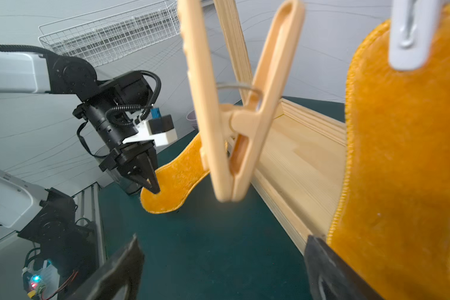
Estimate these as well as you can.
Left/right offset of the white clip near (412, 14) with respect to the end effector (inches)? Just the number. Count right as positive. +2.9
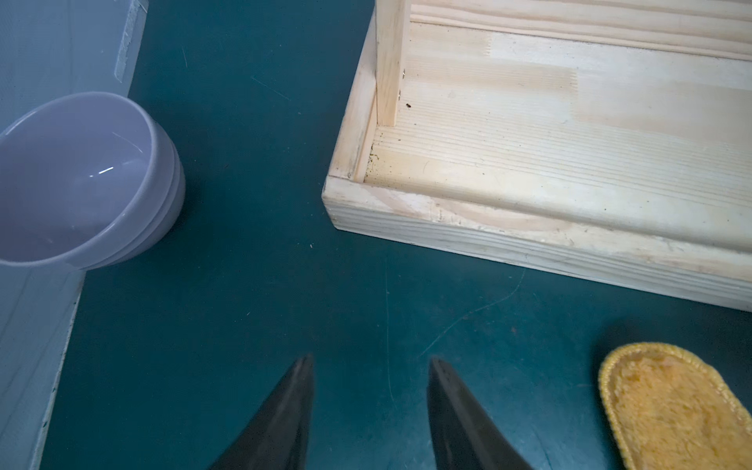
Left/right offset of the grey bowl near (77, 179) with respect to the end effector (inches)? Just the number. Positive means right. -9.1
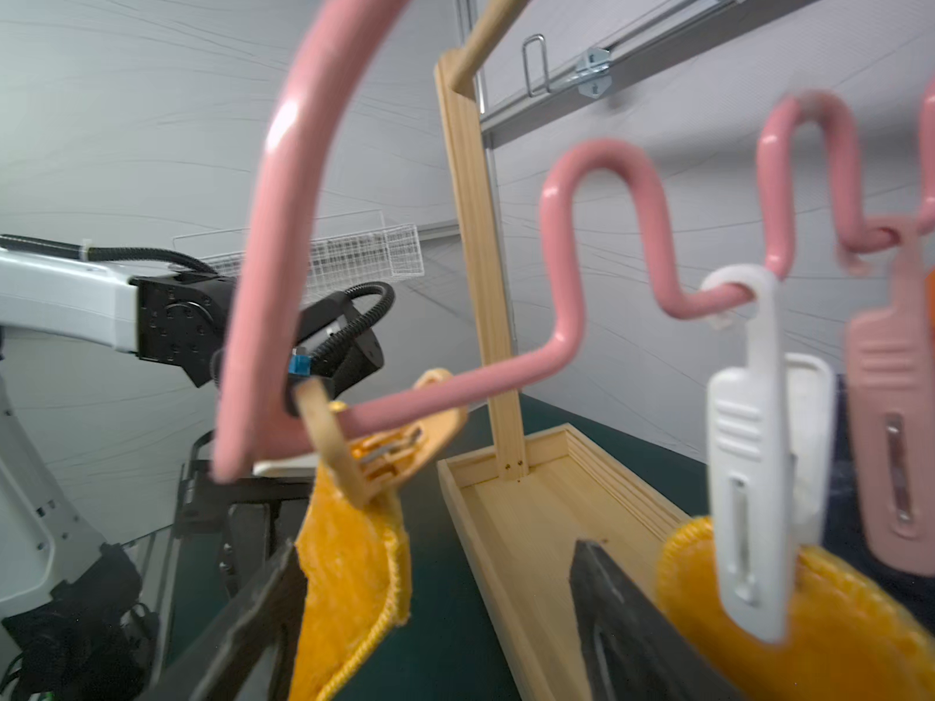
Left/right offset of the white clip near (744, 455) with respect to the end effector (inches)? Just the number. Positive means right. +2.9
